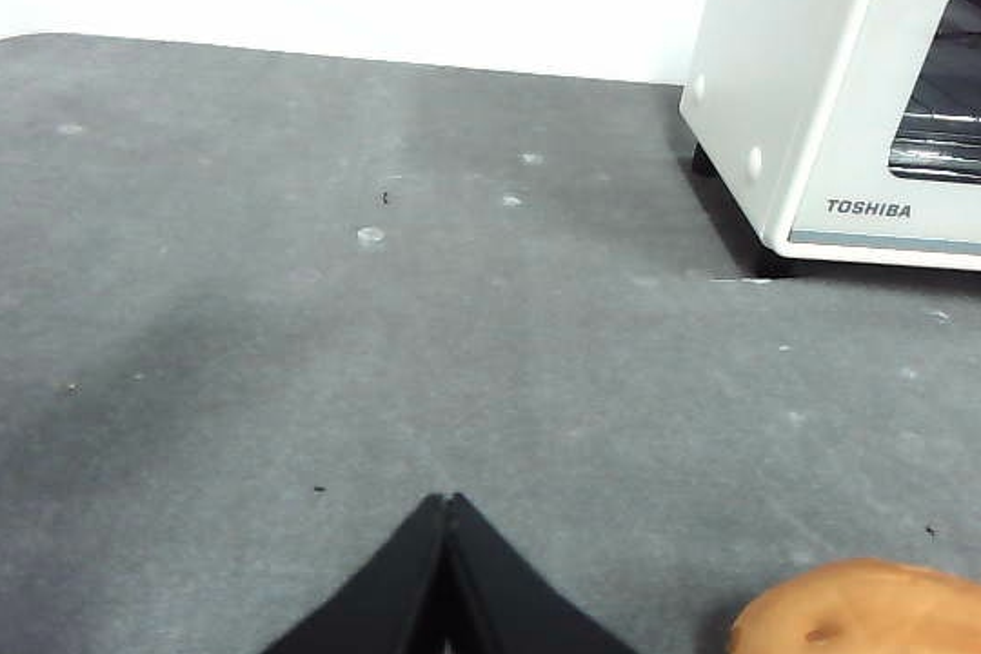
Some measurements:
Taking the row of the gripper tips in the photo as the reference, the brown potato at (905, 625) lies below it.
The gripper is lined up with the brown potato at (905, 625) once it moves 107mm to the right and 57mm down.
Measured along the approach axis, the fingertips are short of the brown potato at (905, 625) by 55mm.
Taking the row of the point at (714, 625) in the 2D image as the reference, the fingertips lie above it.
